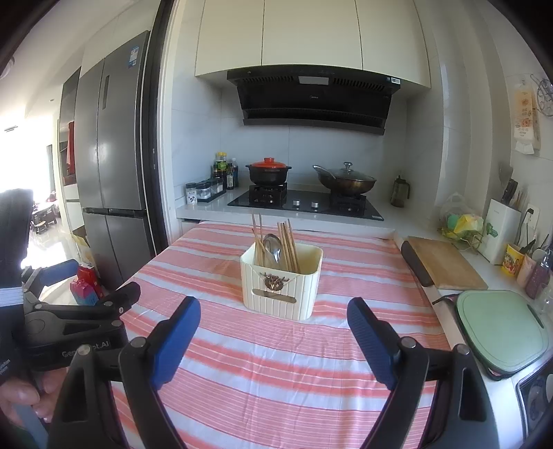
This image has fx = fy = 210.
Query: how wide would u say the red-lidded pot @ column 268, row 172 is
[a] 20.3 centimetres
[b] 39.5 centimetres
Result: a
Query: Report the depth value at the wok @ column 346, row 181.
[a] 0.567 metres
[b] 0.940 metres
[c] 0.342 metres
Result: b
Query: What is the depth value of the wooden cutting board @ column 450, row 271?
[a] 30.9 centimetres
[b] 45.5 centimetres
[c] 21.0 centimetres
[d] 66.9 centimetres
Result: b
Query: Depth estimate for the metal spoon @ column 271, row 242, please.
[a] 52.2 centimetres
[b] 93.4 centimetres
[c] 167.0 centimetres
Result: a
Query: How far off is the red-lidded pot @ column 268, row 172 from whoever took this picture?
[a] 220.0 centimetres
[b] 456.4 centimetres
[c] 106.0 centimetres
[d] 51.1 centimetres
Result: c
